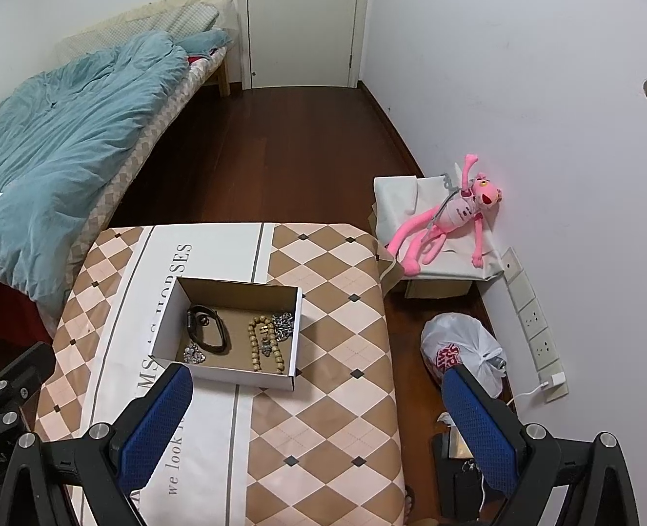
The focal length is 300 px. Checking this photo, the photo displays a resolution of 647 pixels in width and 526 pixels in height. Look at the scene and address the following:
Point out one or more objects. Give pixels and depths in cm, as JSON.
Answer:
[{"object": "white plastic bag", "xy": [463, 351], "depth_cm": 70.0}, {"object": "pink plush toy", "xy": [446, 217], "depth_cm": 87.7}, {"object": "table", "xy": [333, 437], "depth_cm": 33.3}]

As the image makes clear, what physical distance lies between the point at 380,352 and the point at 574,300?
0.51 metres

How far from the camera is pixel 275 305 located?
421 millimetres

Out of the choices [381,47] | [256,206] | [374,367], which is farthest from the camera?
[381,47]

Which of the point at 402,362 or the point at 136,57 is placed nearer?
the point at 402,362

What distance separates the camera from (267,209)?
1.24 m

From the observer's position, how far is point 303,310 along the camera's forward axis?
1.461 feet

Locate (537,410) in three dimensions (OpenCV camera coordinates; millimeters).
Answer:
(582, 382, 584)

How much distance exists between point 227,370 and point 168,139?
5.869 feet

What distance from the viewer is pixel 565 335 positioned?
0.53 metres

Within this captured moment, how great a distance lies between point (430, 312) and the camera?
95.2 centimetres

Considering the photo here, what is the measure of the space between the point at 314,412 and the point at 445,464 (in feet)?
1.89

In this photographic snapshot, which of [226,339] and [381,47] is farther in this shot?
[381,47]

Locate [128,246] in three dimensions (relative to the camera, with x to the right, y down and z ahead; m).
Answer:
(-0.382, -0.038, 0.501)

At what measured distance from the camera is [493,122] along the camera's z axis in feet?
2.45

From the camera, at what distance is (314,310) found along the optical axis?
446mm

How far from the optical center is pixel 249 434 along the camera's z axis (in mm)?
328

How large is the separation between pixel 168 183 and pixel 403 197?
1.10 metres
